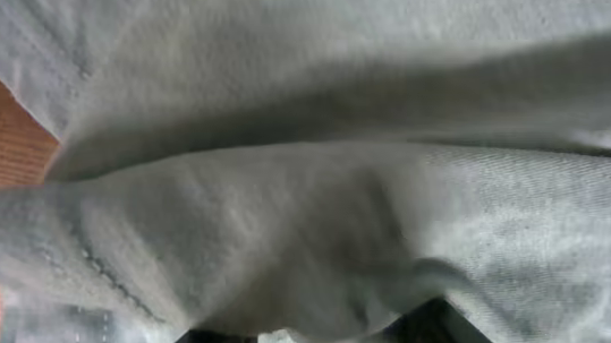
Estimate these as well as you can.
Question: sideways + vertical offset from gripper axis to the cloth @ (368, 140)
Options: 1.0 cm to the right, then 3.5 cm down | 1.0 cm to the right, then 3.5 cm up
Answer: 1.0 cm to the right, then 3.5 cm up

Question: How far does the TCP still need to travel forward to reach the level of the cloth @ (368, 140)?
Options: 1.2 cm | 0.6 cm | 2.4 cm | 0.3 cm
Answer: 2.4 cm

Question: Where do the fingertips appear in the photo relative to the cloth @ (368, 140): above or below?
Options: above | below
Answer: below

